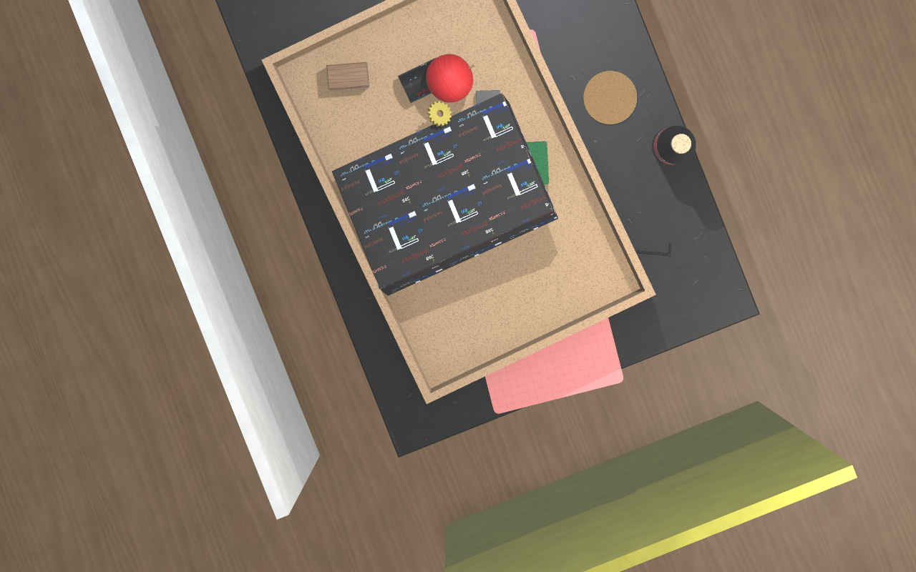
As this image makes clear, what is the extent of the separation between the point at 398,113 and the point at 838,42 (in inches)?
49.37

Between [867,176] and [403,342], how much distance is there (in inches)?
54.68

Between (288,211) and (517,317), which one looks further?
(288,211)

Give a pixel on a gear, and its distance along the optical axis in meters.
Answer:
(434, 115), 4.596 meters

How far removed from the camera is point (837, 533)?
5.645 m

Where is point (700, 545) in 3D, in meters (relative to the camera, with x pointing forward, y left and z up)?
(5.646, -0.469, -0.504)

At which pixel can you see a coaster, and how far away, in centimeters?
(610, 97), 469.2 centimeters

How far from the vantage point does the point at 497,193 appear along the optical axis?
180.00 inches

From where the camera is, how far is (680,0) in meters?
5.613

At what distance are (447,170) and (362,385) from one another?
111.6 cm

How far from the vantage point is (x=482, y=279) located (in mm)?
4702

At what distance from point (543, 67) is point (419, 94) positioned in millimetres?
213

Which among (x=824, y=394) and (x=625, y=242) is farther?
(x=824, y=394)

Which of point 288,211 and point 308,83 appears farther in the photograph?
point 288,211

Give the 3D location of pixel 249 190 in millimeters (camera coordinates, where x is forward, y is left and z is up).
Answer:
(5624, 402, 184)

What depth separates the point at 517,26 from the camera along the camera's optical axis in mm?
4633

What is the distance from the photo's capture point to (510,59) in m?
4.691

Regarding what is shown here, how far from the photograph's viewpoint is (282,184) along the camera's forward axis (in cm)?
562.4

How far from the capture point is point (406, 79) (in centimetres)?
464.6
